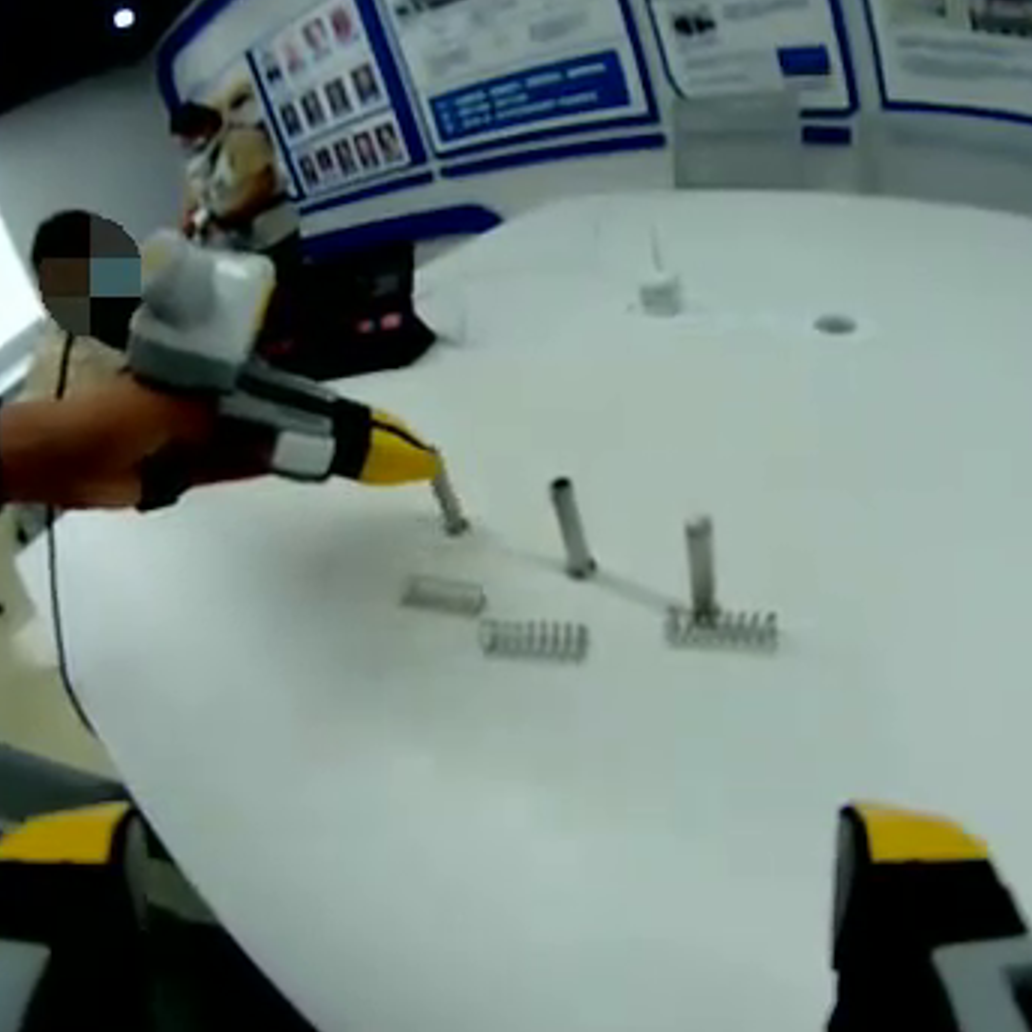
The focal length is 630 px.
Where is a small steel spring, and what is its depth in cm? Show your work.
Location: (553, 640)
Opposite edges: (481, 642), (586, 642)
Apparent span = 586 - 481 = 105 px
Actual span ~ 5.3 cm
Distance from the camera = focal length * actual span / apparent span = 630 * 5.3 / 105 = 31.8 cm
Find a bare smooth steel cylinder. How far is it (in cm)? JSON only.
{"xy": [580, 559], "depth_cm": 32.6}
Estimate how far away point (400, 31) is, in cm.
220.0
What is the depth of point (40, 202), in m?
2.974
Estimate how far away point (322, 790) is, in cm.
26.7
